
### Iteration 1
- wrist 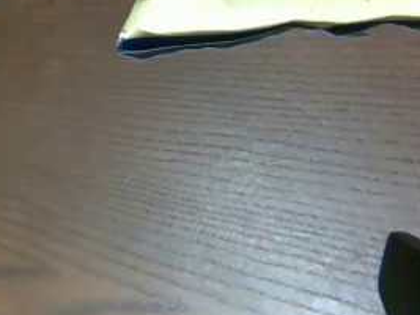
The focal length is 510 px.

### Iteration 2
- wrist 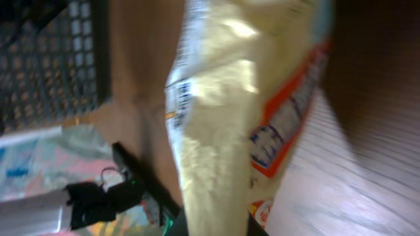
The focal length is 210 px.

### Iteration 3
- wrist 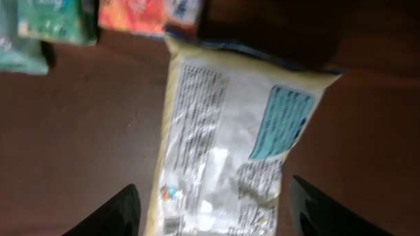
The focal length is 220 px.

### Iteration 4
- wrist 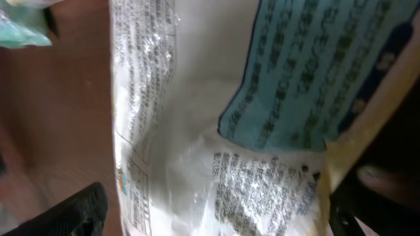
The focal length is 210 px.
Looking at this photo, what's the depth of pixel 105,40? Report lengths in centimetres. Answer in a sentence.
The range from the camera to pixel 105,40 is 15.9cm.
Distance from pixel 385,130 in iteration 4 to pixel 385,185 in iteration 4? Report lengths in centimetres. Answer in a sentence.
Measured point to point, pixel 385,185 in iteration 4 and pixel 385,130 in iteration 4 are 2.3cm apart.
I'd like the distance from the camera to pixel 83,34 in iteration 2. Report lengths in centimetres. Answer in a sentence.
From where the picture was taken, pixel 83,34 in iteration 2 is about 48.4cm away.
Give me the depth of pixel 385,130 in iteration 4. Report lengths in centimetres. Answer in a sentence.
The z-distance from the camera to pixel 385,130 in iteration 4 is 7.8cm.
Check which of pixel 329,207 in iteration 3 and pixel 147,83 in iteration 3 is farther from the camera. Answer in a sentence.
As for pixel 329,207 in iteration 3 and pixel 147,83 in iteration 3, the farther away is pixel 147,83 in iteration 3.
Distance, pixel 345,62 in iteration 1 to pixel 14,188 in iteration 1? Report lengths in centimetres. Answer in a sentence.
Between pixel 345,62 in iteration 1 and pixel 14,188 in iteration 1, the distance is 20.0cm.
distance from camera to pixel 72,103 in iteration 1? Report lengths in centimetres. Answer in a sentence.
The z-distance from the camera to pixel 72,103 in iteration 1 is 27.1cm.
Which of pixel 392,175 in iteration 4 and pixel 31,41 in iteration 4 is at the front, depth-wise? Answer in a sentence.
Weighing pixel 392,175 in iteration 4 against pixel 31,41 in iteration 4 for camera distance, the nearer is pixel 392,175 in iteration 4.
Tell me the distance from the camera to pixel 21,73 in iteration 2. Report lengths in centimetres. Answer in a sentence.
The distance between the lens and pixel 21,73 in iteration 2 is 43.5cm.
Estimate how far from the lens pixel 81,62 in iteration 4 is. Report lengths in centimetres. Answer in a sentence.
The camera's distance to pixel 81,62 in iteration 4 comes out to 18.7cm.
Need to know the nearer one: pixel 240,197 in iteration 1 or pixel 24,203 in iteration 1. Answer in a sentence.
Between pixel 24,203 in iteration 1 and pixel 240,197 in iteration 1, the nearer to the camera turns out to be pixel 240,197 in iteration 1.
